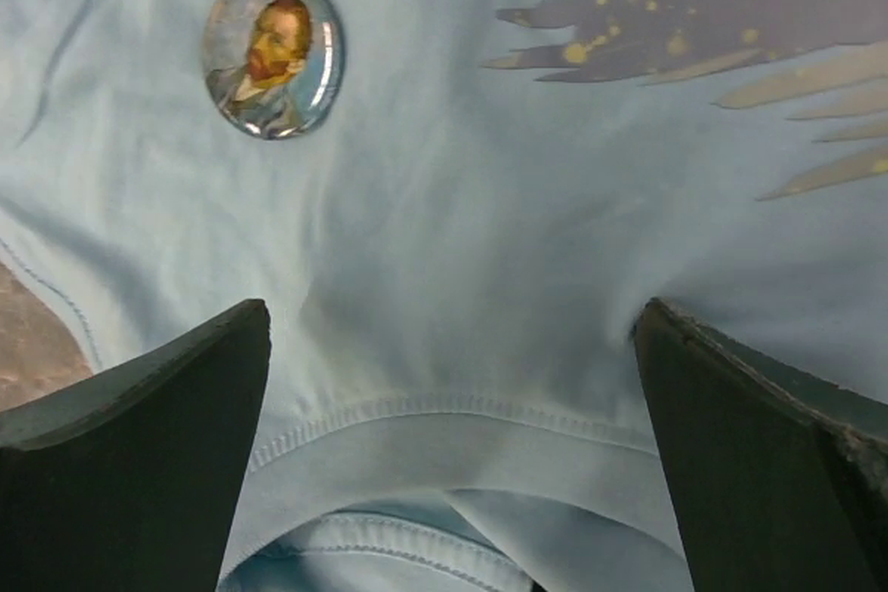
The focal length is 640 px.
Prompt: how far is the light blue T-shirt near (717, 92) off the gripper centerline, left or right? Report lengths in inches.
Response: right by 2.3 inches

Prompt: Going 0.7 inches along the direction the fingers point: short of the light blue T-shirt still? Return a boolean.
Response: true

